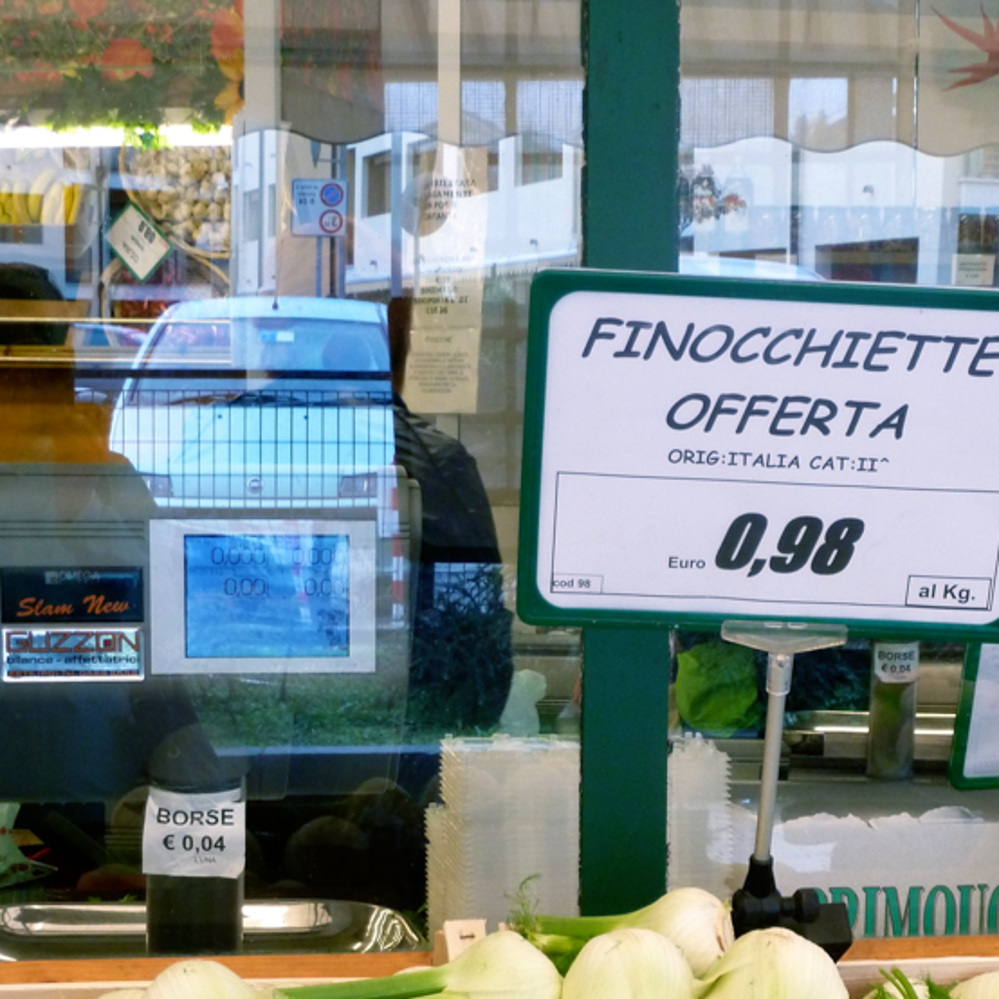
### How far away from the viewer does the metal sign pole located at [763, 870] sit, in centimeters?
146.5 centimeters

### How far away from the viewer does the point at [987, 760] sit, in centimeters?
193.7 centimeters

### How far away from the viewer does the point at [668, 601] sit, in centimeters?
142.9 centimeters

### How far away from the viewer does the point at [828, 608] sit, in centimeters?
143.1 centimeters

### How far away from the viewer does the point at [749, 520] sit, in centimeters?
141.5 centimeters

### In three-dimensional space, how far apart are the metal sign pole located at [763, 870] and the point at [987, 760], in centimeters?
51.5 centimeters

